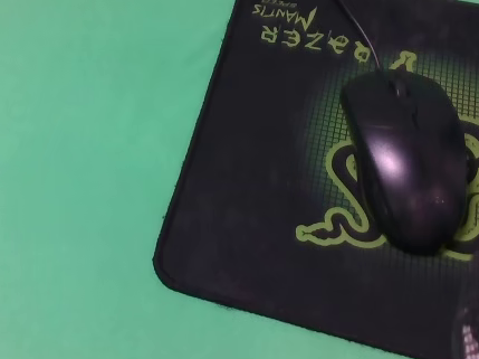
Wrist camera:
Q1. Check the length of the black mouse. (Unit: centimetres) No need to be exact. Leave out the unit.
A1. 11

